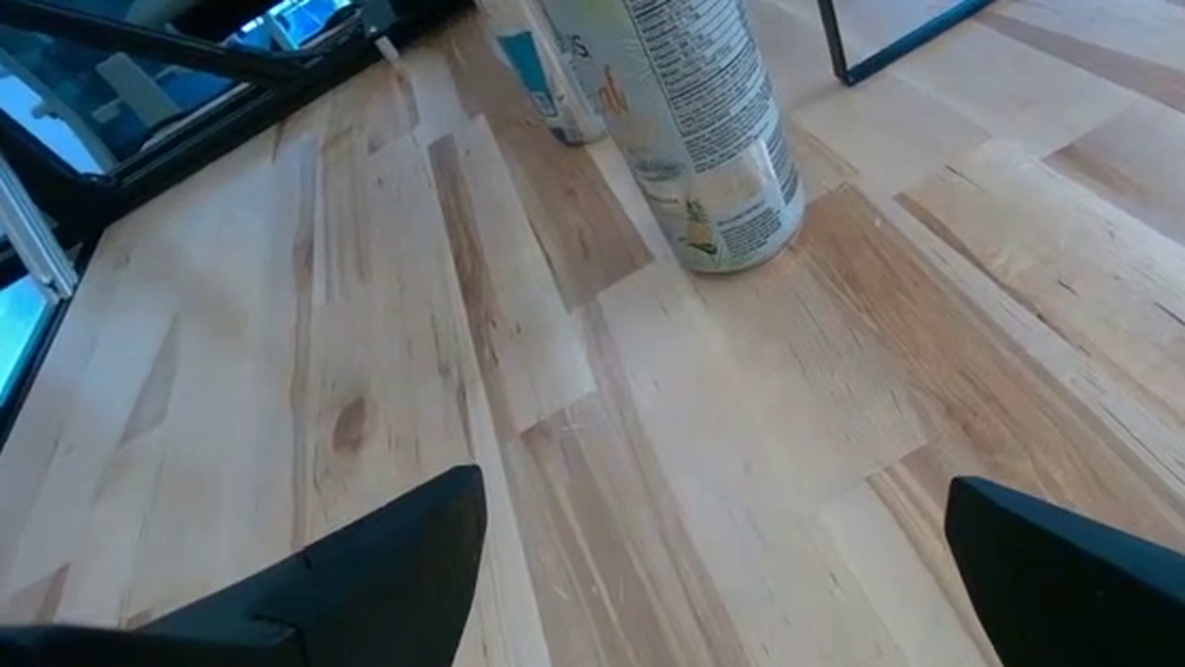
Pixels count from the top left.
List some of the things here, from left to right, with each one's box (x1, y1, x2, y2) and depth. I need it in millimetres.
1. white spray can: [480, 0, 607, 144], 334 mm
2. white spray can: [539, 0, 805, 272], 209 mm
3. black metal frame: [818, 0, 994, 87], 315 mm

